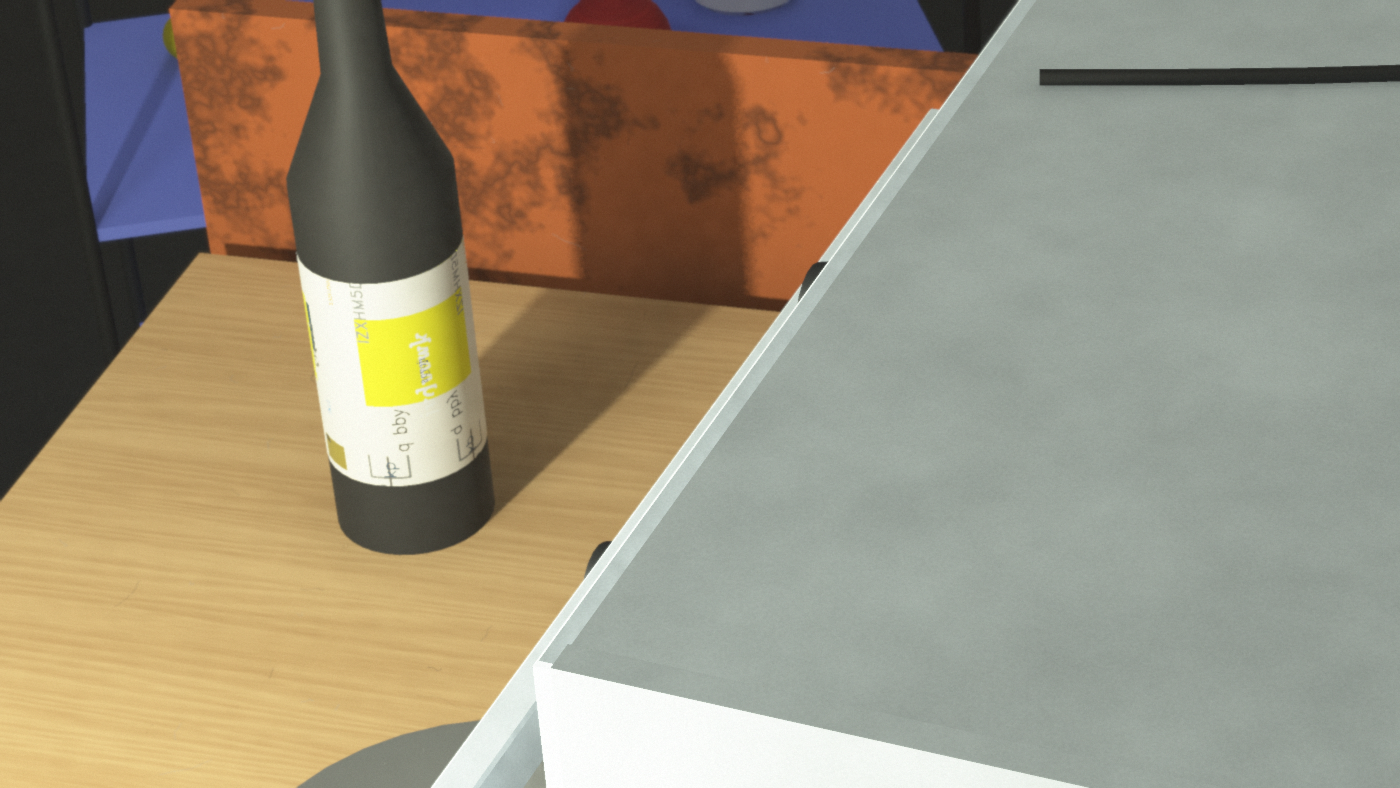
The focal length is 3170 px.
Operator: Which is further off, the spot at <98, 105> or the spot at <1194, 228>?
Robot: The spot at <98, 105>.
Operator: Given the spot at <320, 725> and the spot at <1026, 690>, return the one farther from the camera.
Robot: The spot at <320, 725>.
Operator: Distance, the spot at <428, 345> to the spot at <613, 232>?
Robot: 0.28 meters.
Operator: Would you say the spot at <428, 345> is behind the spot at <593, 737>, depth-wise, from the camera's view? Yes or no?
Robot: Yes.
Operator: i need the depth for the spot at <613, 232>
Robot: 1.70 meters.
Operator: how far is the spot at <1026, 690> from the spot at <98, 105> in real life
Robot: 1.75 meters.
